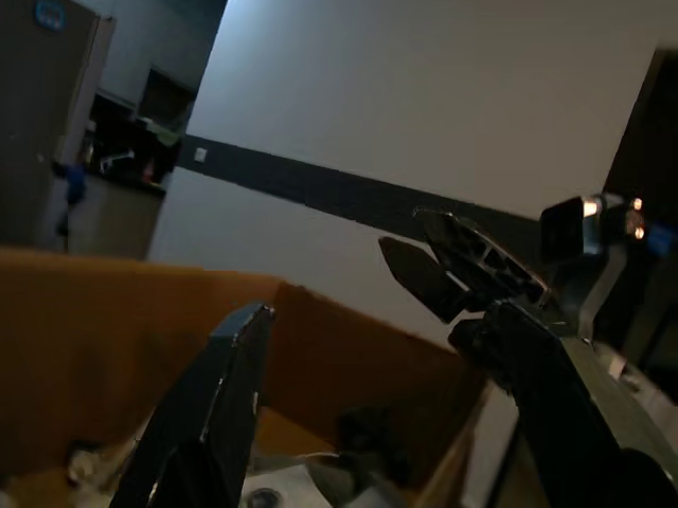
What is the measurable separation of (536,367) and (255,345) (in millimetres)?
59

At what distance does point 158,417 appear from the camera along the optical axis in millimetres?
71

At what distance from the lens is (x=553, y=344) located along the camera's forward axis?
0.278ft

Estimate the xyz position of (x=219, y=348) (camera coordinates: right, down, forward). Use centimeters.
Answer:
(-2.4, 1.9, 8.4)

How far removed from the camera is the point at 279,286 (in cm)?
56.4

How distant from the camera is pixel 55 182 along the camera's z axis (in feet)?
3.676

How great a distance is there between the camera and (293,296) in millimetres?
568

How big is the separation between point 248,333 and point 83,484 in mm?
313

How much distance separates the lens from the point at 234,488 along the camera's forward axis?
0.075 meters

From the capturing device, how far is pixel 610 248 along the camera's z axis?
218 millimetres

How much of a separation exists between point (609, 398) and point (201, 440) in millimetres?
65

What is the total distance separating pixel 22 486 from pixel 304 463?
0.194 meters

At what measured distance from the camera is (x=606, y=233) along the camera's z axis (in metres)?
0.219

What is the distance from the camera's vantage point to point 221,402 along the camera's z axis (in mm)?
73

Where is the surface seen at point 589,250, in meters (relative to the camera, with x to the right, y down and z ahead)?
(0.124, -0.001, 0.217)

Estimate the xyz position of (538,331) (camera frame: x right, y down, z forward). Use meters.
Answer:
(0.041, 0.017, 0.090)

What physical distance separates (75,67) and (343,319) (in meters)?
1.038

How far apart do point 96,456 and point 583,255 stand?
37.2cm
